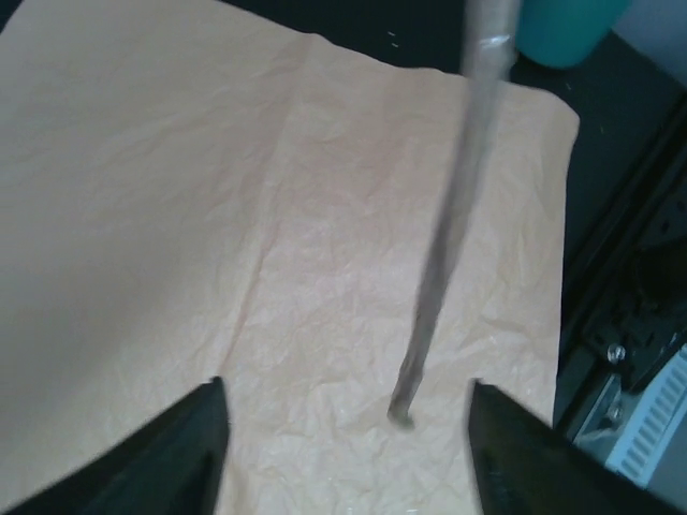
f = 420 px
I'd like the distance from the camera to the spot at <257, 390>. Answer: approximately 310 mm
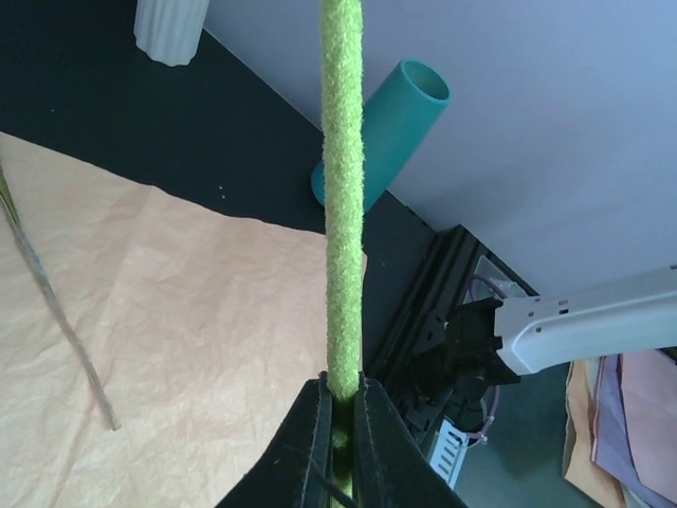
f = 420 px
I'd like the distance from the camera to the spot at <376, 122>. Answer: approximately 478 mm
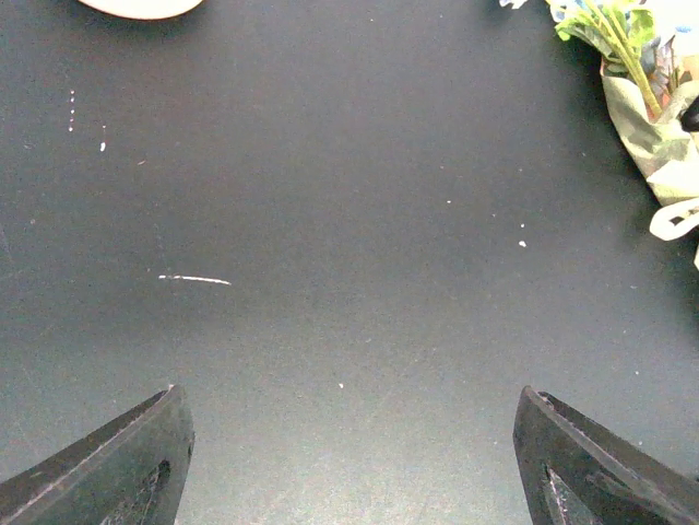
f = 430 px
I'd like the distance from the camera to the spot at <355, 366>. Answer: approximately 288 mm
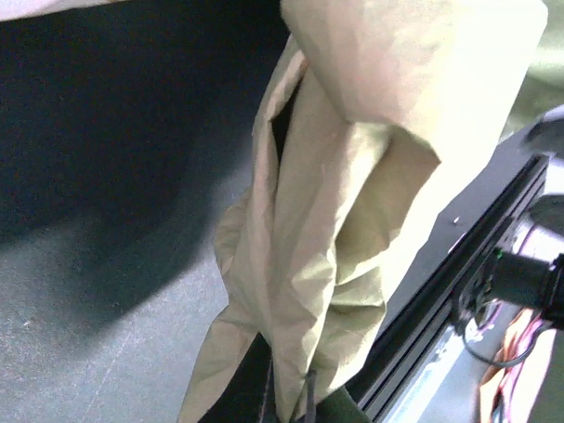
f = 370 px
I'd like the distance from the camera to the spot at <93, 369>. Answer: approximately 130 mm
